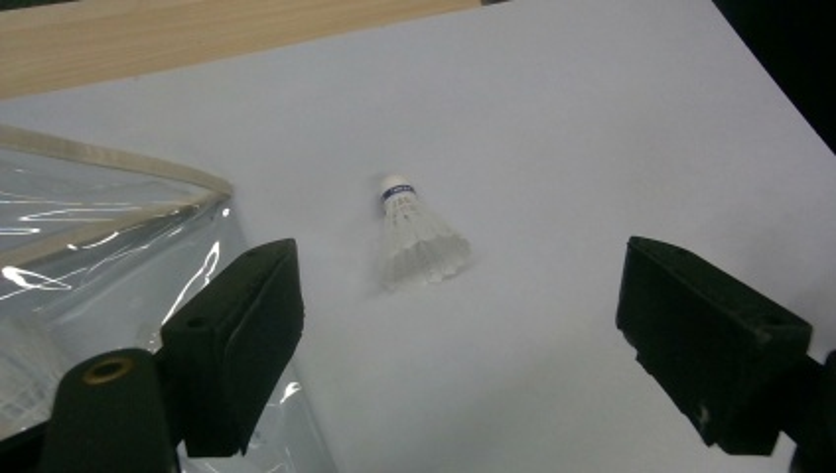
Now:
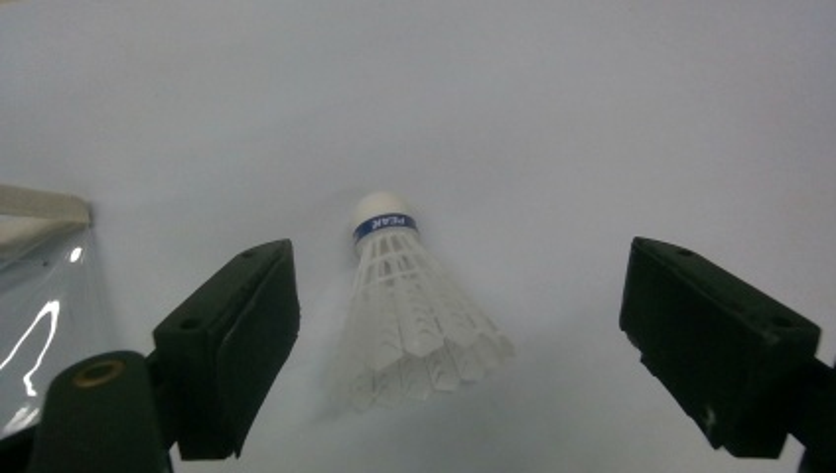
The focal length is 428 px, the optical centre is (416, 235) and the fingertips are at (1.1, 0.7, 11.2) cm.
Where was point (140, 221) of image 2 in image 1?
[259, 193]
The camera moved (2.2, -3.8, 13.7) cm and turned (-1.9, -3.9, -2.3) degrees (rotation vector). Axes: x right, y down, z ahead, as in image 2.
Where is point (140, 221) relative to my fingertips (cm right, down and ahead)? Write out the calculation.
Same point in image 1: (259, 193)
Lens distortion: small
Corrected for the turn = (259, 193) rotated by (1.9, 3.9, 2.3) degrees = (293, 174)
Shift in x = 293 - 140 = 153 px
Pixels from centre = 293 - 416 = -123 px
Depth = (focal length * move right - pixels from centre * move ahead) / shift = (428 * 2.2 - (-123) * 13.7) / 153 = (941.6 - (-1685.1)) / 153 = 2626.7 / 153 = 17.2 cm
Right of the camera = (x - centre x) * depth / focal length = (140 - 416) * 17.2 / 428 = -11.1 cm
Down from the camera = (y - centre y) * depth / focal length = (221 - 235) * 17.2 / 428 = -0.6 cm
From the fingertips = (right, down, depth) - fingertips = (-11.1, -0.6, 17.2) - (1.1, 0.7, 11.2) = (-12.2, -1.3, 6.0) cm
Between the fingers? no
